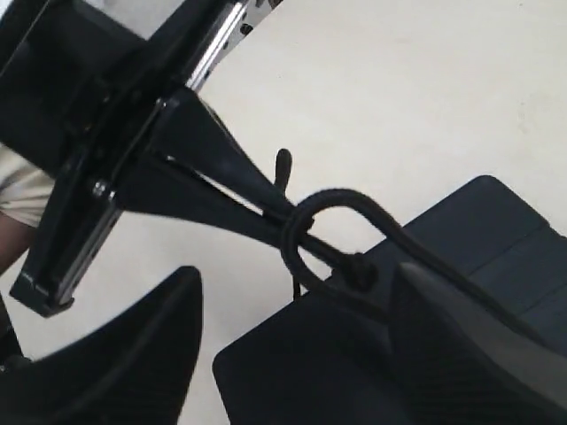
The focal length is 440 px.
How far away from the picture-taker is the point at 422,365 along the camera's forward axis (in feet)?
0.296

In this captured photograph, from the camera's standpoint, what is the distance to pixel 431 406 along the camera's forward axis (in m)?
0.086

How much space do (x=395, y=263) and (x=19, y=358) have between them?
0.450 metres

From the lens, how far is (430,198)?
406mm

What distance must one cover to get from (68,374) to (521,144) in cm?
42.5

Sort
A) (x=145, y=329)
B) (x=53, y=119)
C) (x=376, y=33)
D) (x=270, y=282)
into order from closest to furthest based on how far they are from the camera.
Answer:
(x=145, y=329) < (x=53, y=119) < (x=270, y=282) < (x=376, y=33)

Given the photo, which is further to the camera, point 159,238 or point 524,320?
point 159,238

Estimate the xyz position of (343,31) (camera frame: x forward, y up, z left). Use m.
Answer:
(0.588, 0.220, -0.082)

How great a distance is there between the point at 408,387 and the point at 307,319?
9.05 inches

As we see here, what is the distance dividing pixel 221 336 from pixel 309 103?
292 millimetres

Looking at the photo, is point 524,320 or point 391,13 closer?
point 524,320

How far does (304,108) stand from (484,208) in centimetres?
27.8

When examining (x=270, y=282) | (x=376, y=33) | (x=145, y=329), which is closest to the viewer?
(x=145, y=329)

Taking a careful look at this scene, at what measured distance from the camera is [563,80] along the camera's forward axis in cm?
42.0

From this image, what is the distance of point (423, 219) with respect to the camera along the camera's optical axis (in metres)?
0.326

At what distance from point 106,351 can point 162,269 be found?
1.424ft

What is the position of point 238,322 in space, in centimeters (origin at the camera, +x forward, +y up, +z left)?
(41.7, -12.1, 4.1)

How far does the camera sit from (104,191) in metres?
0.177

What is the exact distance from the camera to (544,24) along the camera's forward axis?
1.515 feet

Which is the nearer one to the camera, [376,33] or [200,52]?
[200,52]

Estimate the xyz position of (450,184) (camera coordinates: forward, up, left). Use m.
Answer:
(0.406, 0.010, -0.156)

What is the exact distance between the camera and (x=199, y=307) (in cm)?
10.9

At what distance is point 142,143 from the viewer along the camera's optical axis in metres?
0.173
